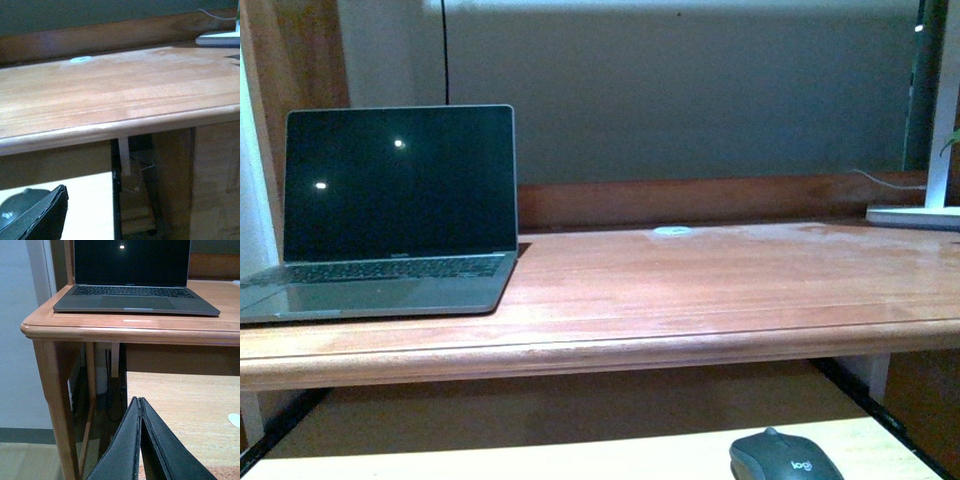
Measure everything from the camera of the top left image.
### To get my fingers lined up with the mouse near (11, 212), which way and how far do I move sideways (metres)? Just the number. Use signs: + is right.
-0.141

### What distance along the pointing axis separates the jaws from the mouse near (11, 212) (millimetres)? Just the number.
93

